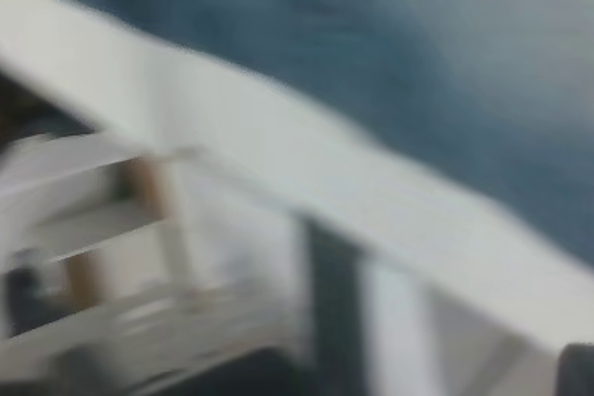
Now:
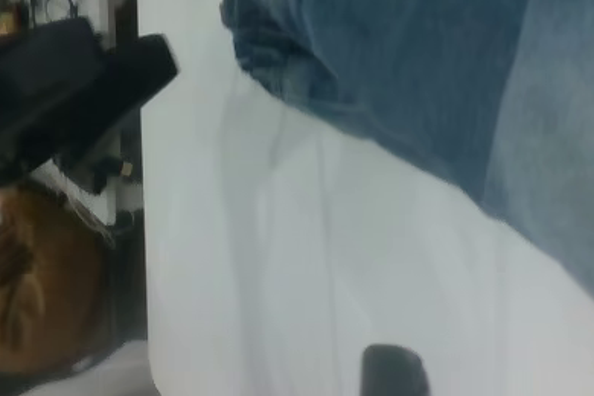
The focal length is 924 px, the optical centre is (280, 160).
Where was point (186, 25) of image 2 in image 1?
out of view
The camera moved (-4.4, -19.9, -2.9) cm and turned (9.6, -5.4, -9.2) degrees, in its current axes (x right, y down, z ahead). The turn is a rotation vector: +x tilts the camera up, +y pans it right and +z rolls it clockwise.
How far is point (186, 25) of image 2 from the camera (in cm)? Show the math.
In image 1: out of view, so can't triangulate
Depth ≈ 71.4 cm
